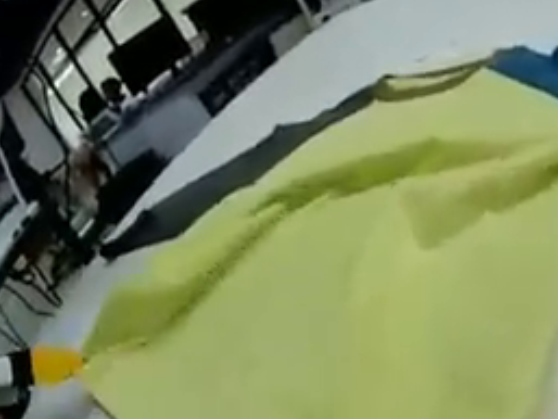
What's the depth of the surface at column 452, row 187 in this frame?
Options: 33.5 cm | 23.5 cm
23.5 cm
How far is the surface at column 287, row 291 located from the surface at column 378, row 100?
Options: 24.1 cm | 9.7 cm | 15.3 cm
24.1 cm
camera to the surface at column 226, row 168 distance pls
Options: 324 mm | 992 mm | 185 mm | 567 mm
567 mm
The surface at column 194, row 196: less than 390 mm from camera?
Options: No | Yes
No
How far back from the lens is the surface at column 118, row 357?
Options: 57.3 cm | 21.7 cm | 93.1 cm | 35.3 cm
35.3 cm
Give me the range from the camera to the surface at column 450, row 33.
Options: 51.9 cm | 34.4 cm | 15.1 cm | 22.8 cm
51.9 cm
